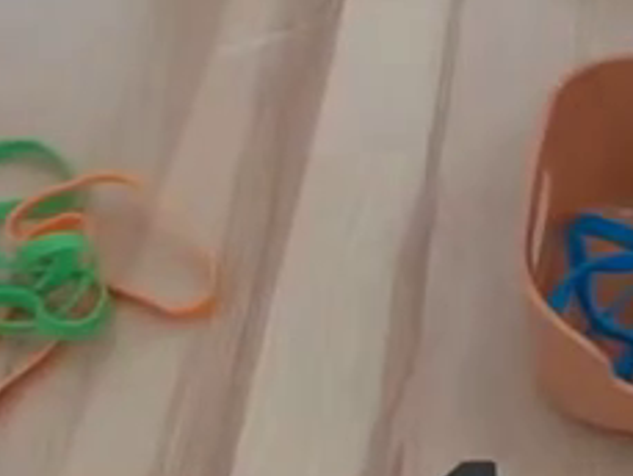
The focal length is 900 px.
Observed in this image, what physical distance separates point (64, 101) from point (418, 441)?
0.189 m

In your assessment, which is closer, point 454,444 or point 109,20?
point 454,444

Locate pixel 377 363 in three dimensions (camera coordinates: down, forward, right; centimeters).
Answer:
(3.8, 27.2, 1.9)

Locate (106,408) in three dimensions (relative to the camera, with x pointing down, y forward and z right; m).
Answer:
(0.050, 0.275, -0.059)

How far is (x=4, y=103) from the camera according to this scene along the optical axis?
14.19 inches

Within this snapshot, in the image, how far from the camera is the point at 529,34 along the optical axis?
1.169ft

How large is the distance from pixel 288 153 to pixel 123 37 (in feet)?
0.298

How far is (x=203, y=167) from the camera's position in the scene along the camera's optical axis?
0.331 metres

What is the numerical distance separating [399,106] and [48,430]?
16.3cm

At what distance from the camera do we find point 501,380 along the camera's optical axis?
26.3cm

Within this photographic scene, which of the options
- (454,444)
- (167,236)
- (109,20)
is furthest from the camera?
(109,20)

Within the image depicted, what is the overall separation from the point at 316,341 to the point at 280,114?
9.9 centimetres

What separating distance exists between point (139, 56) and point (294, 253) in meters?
0.114

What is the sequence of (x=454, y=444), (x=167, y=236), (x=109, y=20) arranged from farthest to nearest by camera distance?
(x=109, y=20) → (x=167, y=236) → (x=454, y=444)

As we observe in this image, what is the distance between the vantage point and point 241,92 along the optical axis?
1.153 ft

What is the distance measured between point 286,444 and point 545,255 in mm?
97

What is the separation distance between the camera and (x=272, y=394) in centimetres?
27.0

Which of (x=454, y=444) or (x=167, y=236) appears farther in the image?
(x=167, y=236)

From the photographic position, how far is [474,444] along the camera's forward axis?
0.823 feet

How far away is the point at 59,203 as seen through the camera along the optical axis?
0.323m

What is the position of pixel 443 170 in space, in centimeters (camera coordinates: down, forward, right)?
(-2.4, 31.8, 4.5)

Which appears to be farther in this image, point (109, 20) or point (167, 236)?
point (109, 20)

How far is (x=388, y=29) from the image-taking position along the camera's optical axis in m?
0.366
